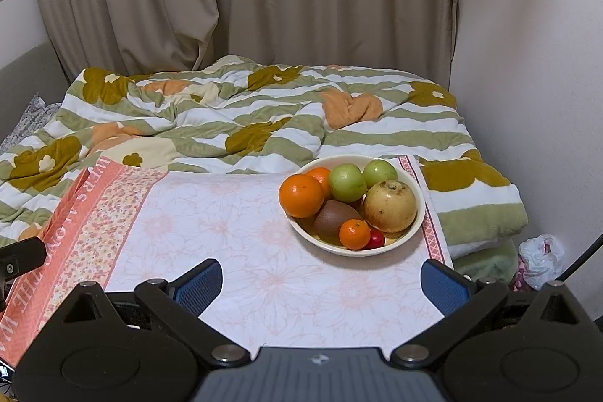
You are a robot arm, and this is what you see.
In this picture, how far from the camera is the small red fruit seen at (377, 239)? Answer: Approximately 38.1 cm.
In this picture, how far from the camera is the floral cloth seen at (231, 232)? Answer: Approximately 43.6 cm.
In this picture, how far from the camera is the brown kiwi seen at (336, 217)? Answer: Approximately 39.9 cm.
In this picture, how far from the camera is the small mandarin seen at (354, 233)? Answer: Approximately 36.4 cm.
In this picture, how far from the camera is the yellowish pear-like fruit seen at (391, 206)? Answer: Approximately 38.9 cm.
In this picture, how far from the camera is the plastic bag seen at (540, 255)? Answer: Approximately 67.9 cm.
